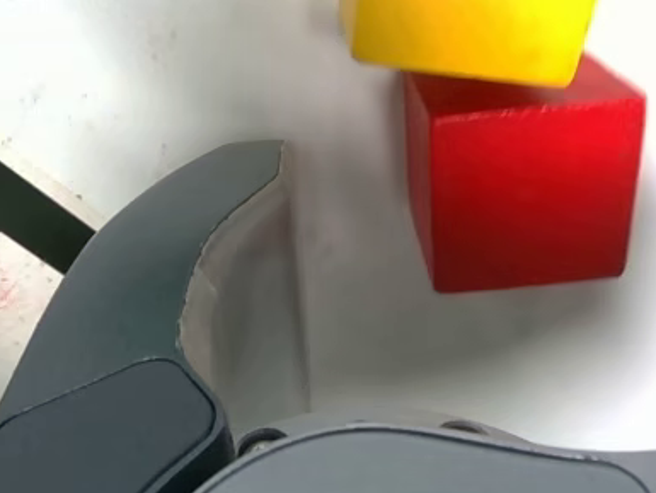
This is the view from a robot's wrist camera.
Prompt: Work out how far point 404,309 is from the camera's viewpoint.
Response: It's roughly 194 mm from the lens.

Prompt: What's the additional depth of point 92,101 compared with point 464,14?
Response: That's about 48 mm.

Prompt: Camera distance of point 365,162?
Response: Depth: 169 mm.

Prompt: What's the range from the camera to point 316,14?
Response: Approximately 149 mm.

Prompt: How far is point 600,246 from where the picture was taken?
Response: Point 600,246 sits about 133 mm away.

